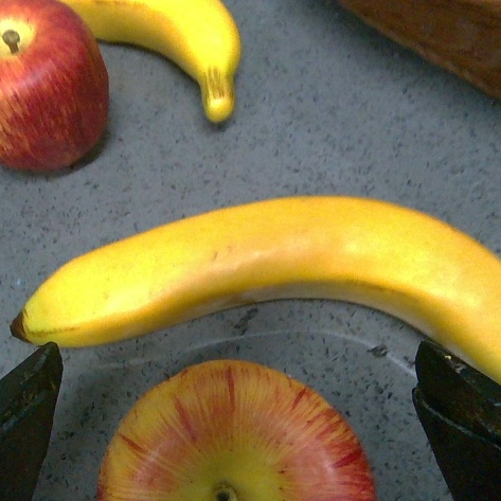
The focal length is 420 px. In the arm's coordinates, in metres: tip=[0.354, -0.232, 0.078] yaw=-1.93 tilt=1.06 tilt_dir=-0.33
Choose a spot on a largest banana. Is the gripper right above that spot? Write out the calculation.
Largest banana: pixel (379, 254)
Spot straight below the gripper: (228, 353)
Error right in the picture ≈ 0.055 m
Error up in the picture ≈ 0.042 m
Picture right, in the arm's axes = (cos(yaw), sin(yaw)) = (cos(-1.93), sin(-1.93)) = (-0.352, -0.936)
Picture up, in the arm's axes = (-sin(yaw), cos(yaw)) = (0.936, -0.352)
Move = error right × picture right + error up × picture up = 0.055 × (-0.352, -0.936) + 0.042 × (0.936, -0.352) = (0.020, -0.066) m
Target = tip + move = (0.354, -0.232) + (0.020, -0.066) = (0.374, -0.298) m
Length of the move = √(0.020² + (-0.066)²) = 0.069 m
Lined up (within 0.02 m)? 0.069 ≥ 0.02, so no
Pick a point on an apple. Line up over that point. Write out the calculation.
Apple: pixel (21, 74)
Spot straight below the gripper: (228, 353)
Error right in the picture ≈ -0.073 m
Error up in the picture ≈ 0.106 m
Picture right, in the arm's axes = (cos(yaw), sin(yaw)) = (cos(-1.93), sin(-1.93)) = (-0.352, -0.936)
Picture up, in the arm's axes = (-sin(yaw), cos(yaw)) = (0.936, -0.352)
Move = error right × picture right + error up × picture up = -0.073 × (-0.352, -0.936) + 0.106 × (0.936, -0.352) = (0.125, 0.031) m
Target = tip + move = (0.354, -0.232) + (0.125, 0.031) = (0.479, -0.201) m
Length of the move = √(0.125² + 0.031²) = 0.129 m
Already lined up (within 0.02 m)? 0.129 ≥ 0.02, so no
